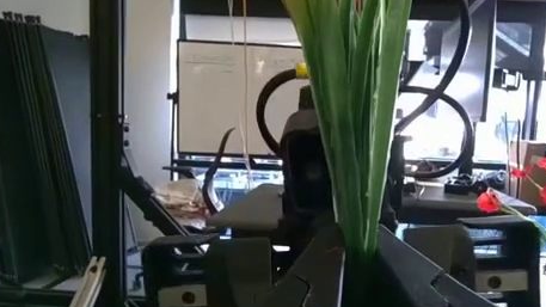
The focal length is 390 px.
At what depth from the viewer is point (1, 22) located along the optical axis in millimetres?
2677

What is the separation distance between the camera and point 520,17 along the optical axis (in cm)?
313.4

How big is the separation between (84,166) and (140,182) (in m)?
2.523

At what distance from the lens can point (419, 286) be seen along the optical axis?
65mm

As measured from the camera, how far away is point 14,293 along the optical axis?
0.645 metres

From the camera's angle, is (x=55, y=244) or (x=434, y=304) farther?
(x=55, y=244)

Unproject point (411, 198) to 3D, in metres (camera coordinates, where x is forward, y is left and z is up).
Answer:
(0.881, -0.329, -0.107)

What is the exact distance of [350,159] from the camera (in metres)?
0.096

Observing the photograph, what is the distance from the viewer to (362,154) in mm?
96

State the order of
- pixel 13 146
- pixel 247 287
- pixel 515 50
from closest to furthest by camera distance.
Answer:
pixel 247 287, pixel 13 146, pixel 515 50

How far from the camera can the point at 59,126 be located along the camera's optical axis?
271.0 centimetres

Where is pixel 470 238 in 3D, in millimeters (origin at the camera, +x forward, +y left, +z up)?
(152, -83, -35)

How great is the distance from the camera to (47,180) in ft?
8.931

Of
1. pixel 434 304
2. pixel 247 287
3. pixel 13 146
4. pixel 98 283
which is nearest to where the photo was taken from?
pixel 434 304

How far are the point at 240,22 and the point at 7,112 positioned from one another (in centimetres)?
175.3

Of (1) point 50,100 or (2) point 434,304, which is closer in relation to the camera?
(2) point 434,304

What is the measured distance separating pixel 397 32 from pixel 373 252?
0.186 ft

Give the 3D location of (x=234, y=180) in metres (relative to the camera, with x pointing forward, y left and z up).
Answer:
(3.151, 0.290, -0.223)

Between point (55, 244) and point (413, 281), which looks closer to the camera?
point (413, 281)

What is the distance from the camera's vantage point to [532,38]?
312.9cm

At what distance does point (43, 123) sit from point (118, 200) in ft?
8.251

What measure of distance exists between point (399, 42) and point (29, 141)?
310.1cm

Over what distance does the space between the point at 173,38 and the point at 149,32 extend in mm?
191
